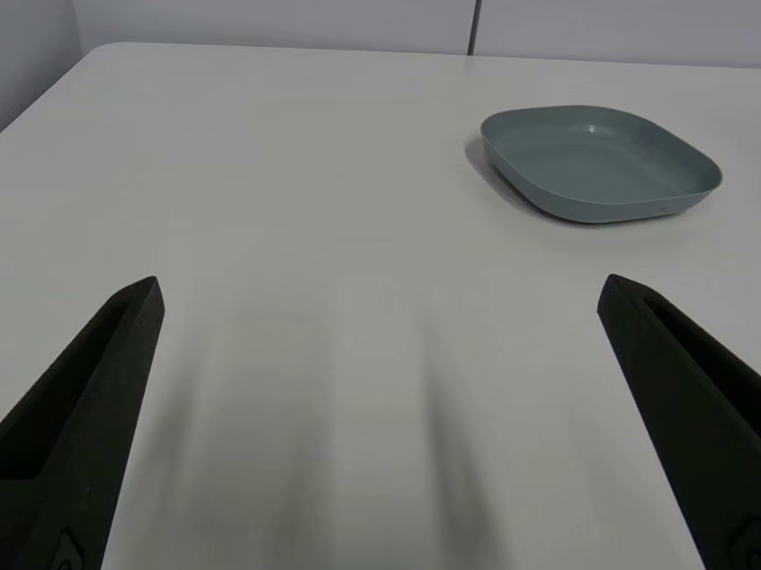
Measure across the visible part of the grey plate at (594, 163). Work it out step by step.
Physical size: about 13.9 cm
Edges: (493, 164), (715, 164)
Size in the image = 715 - 493 = 222 px
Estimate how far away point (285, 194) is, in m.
0.365
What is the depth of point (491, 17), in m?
0.568
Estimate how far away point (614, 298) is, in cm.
11.9
